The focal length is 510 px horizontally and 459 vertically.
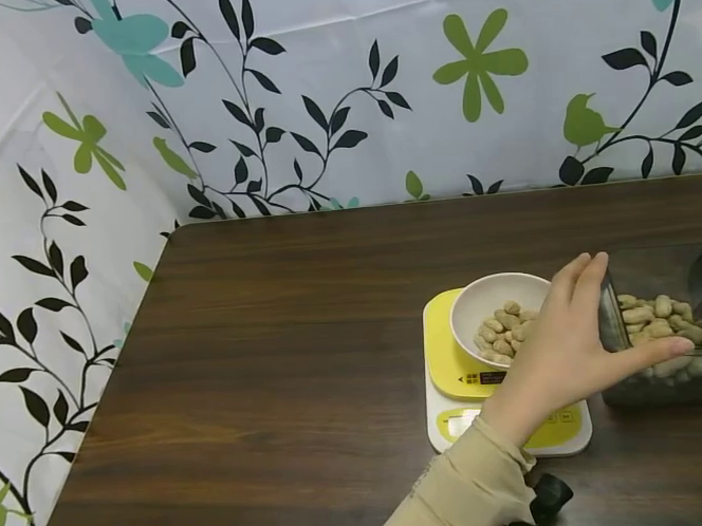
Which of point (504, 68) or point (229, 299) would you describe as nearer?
point (504, 68)

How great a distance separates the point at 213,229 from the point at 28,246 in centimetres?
27.4

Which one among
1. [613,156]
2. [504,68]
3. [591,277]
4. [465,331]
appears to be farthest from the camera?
[613,156]

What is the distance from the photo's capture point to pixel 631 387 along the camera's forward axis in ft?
1.380

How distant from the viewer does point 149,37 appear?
564mm

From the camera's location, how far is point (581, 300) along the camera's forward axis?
1.189 ft

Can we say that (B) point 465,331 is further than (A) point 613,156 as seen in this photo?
No

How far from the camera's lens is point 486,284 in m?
0.525

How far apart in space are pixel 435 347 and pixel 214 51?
0.420 metres

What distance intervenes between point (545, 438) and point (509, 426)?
136mm

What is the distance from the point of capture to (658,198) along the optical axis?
2.101ft

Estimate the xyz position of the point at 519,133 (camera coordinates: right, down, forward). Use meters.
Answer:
(0.211, -0.178, 0.627)

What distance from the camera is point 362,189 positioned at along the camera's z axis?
0.709 meters

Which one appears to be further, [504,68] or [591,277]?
[504,68]

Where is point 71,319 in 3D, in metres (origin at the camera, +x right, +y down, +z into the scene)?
(-0.304, 0.070, 0.582)

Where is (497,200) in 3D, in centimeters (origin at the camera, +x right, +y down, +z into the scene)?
(20.3, -9.6, 69.5)

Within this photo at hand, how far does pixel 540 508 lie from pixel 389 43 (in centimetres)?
50.8

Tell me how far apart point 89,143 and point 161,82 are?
0.126 metres

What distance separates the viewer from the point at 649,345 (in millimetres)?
333

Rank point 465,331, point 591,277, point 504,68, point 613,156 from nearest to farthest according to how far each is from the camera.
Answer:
point 591,277 < point 465,331 < point 504,68 < point 613,156

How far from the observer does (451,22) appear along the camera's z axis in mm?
530

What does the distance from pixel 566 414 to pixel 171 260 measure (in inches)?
22.06

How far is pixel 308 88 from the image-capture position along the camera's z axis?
0.587 m
